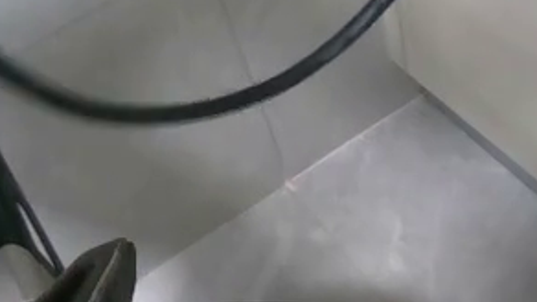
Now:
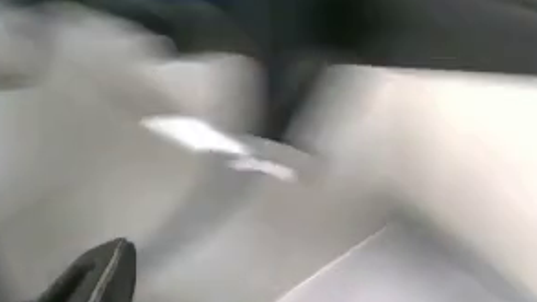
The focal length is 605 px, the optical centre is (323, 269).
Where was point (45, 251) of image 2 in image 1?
[23, 122]
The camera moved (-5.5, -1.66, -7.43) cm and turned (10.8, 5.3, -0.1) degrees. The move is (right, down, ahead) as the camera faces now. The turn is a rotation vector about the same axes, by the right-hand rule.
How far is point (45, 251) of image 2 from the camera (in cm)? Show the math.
Match in image 1: (23, 122)
Lens distortion: small
With the camera's turn undone = (23, 122) rotated by (-10.8, -5.3, 0.1) degrees = (-40, 234)
Parallax in x = -40 - 45 = -85 px
Pixels from centre = -40 - 323 = -363 px
Depth = (focal length * move right - pixels from centre * move ahead) / parallax = (605 * (-5.5) - (-363) * (-7.43)) / (-85) = (-3327.5 - 2697.09) / (-85) = -6024.59 / (-85) = 70.9 cm
